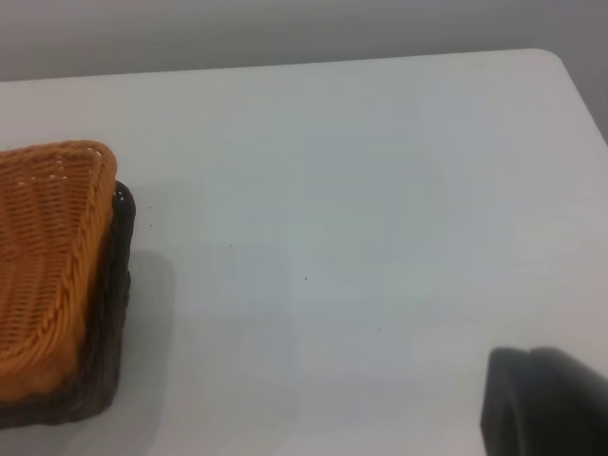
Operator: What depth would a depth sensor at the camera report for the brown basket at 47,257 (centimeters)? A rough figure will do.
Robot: From the viewpoint of this photo, the brown basket at 47,257 is 41 centimetres away.
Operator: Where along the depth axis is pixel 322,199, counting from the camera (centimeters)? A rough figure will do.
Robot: Along the camera's viewing axis, pixel 322,199 is 47 centimetres out.
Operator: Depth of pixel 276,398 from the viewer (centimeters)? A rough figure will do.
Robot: From where the picture was taken, pixel 276,398 is about 37 centimetres away.
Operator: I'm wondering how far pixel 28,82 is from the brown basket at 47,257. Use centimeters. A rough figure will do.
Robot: Going straight from the brown basket at 47,257 to pixel 28,82 covers 26 centimetres.
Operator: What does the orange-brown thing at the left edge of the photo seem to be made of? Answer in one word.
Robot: Wicker
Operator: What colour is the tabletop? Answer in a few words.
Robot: White or pale grey
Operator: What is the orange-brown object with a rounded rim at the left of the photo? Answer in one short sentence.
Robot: It is a basket.
